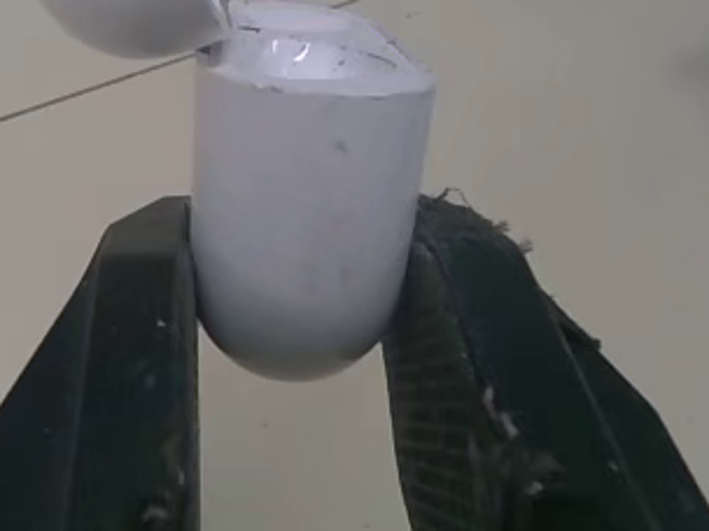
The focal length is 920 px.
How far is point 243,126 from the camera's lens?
0.073 metres

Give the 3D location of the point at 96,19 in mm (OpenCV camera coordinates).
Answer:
(-22, -21, 74)

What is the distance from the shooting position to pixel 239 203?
0.249ft

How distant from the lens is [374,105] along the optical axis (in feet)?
0.238

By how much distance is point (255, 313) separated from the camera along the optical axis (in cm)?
8.0

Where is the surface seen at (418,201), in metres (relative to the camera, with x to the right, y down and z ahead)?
(0.006, -0.006, 0.086)

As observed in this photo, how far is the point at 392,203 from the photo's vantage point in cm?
7.8

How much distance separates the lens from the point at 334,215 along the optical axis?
2.97 inches

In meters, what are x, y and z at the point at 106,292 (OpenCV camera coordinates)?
(-0.019, 0.002, 0.070)

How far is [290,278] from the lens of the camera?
77 millimetres

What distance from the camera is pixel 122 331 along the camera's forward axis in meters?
0.067

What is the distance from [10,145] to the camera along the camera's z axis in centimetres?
26.0
